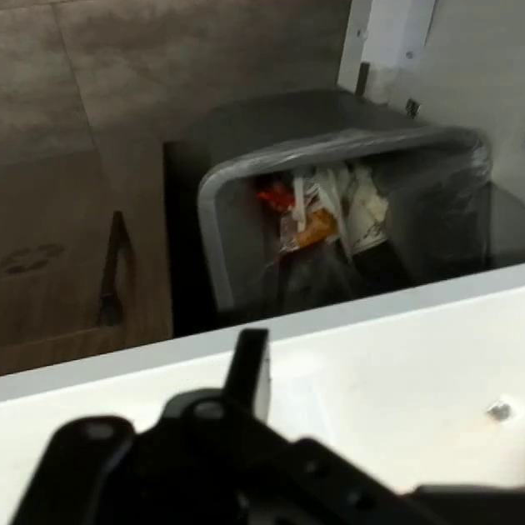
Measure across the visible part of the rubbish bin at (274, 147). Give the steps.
True size ≈ 39.5 cm
Edge pixels: (197, 221), (489, 160)
Size in the image = √((489 - 197)² + (221 - 160)²) = 298 px
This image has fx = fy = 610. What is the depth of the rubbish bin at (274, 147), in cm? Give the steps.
Distance = focal length × true size / size in the image = 610 × 39.5 / 298 = 80.9 cm
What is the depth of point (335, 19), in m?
1.20
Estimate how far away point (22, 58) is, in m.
1.12
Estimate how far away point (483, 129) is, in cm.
86.3
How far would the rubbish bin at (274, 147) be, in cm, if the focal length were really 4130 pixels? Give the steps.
Distance = focal length × true size / size in the image = 4130 × 39.5 / 298 = 547.4 cm
